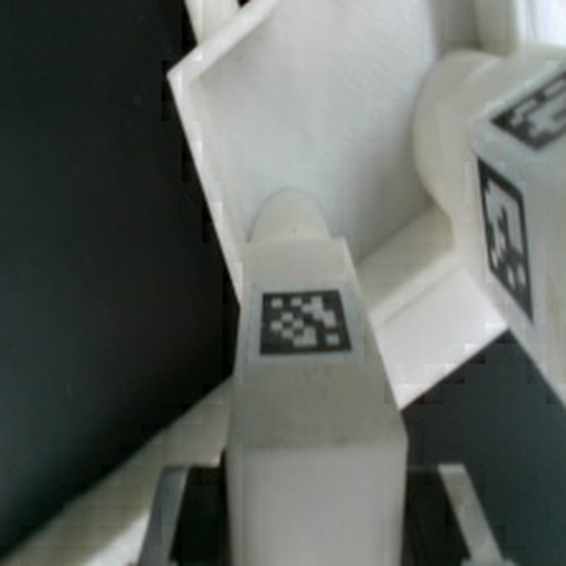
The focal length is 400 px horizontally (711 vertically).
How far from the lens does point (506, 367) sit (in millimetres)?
176

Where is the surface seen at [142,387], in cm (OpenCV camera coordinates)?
(-6.0, 2.6, 16.6)

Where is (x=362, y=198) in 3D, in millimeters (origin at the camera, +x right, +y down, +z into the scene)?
(29, -17, 153)

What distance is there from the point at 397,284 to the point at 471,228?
0.087ft

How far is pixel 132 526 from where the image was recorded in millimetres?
144

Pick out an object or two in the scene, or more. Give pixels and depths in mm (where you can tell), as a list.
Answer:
- white chair leg (309, 342)
- white chair panel (317, 127): 146 mm

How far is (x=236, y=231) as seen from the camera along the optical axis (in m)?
0.136

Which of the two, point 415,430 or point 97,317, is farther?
point 415,430

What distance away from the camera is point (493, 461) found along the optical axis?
0.611 feet

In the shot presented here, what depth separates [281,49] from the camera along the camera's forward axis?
0.140 metres

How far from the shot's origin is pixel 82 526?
0.161m

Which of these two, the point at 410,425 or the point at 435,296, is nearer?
the point at 435,296

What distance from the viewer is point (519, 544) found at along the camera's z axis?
198 mm

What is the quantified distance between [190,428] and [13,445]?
7.6 centimetres

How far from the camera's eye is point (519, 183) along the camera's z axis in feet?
0.294

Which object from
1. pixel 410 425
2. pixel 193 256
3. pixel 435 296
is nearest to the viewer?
pixel 435 296

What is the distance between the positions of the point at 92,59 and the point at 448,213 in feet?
0.410

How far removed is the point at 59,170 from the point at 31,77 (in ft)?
0.064
